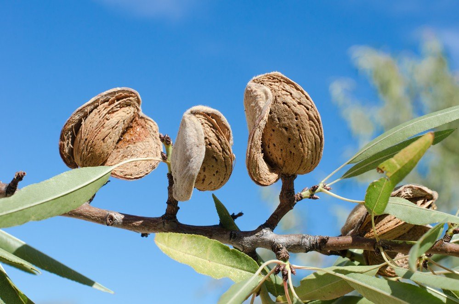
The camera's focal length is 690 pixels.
What's the camera depth reading for the dry brown husk at 280,129? No need to be exact. Tell me briefly.
Answer:
231 mm, roughly.
Of the green leaf at 389,154 and the spot at pixel 138,129, which is a longer way from the camera? Answer in a sentence.
Answer:
I think the spot at pixel 138,129.
How far does the camera sit from the spot at pixel 278,176? No need to be exact. Tell me briefly.
Answer:
Approximately 240 mm.
Work out how far the leaf stem at 340,197 is from the camera's viewpoint. No need to be exact. Tell me briefly.
Answer:
Roughly 231 mm from the viewpoint.
Quick one: depth of the spot at pixel 189,172? No need to be exact. Tell me briefly.
Answer:
About 214 mm from the camera.
Tell me if the brown twig at 283,202 is nearer to the camera than 100 mm. True or false?
Answer:
false
Say the depth of the spot at pixel 257,159. No need to be exact. Tell me briefly.
Answer:
228 mm, roughly.
